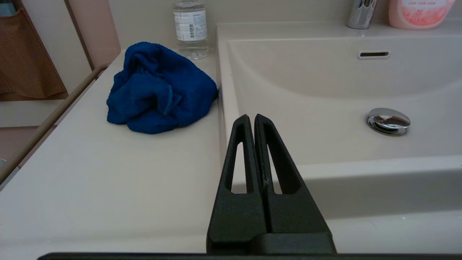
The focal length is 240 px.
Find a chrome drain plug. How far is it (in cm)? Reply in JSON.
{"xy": [388, 121], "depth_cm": 42.2}
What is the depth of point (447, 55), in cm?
47.8
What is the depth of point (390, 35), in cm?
46.4
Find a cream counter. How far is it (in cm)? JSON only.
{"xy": [90, 173], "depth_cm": 25.5}
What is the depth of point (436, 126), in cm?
42.9
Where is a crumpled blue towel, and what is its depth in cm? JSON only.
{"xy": [158, 88], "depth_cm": 26.6}
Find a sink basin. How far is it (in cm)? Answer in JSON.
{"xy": [310, 97], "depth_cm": 49.2}
